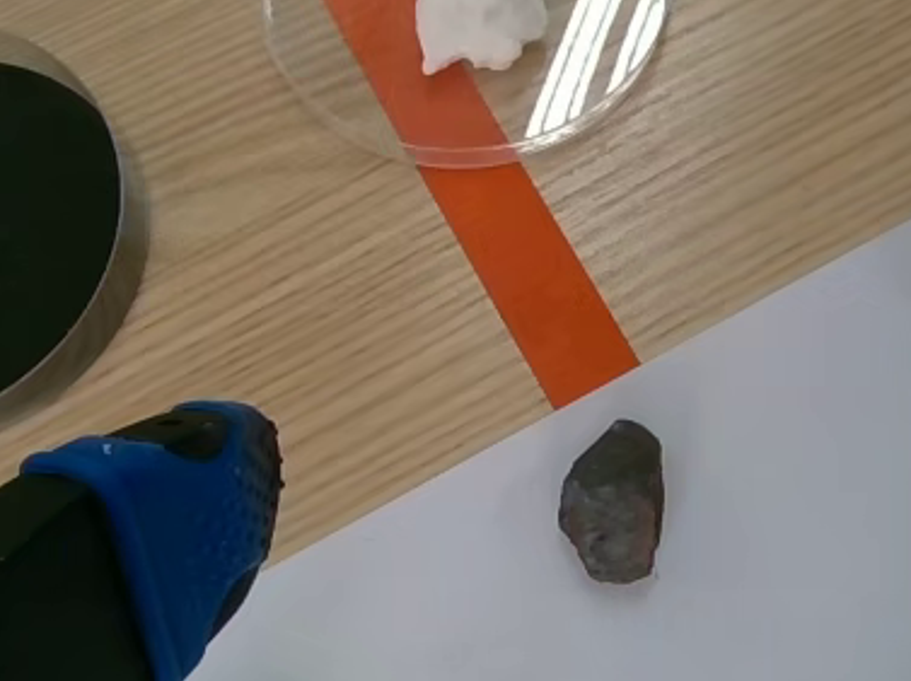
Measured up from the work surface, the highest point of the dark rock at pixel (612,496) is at two centimetres.
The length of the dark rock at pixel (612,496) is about three centimetres.
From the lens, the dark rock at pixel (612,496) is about seventeen centimetres away.
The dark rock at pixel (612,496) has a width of two centimetres.
